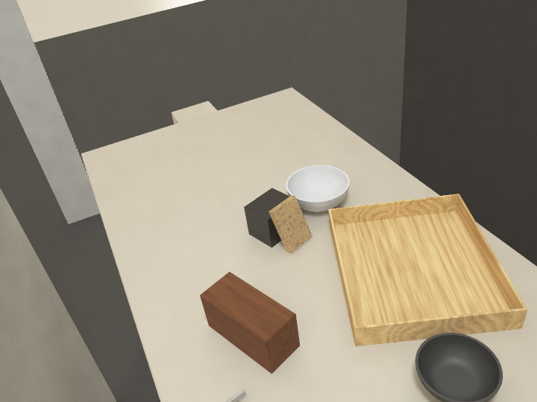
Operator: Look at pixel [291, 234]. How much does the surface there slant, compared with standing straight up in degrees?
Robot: 24
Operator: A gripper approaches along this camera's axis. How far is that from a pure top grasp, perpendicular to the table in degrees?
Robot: 53
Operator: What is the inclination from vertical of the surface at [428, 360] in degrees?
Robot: 39
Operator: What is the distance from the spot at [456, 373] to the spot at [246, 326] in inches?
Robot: 9.4
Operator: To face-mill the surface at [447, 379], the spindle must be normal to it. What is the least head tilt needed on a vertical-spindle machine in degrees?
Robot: 0
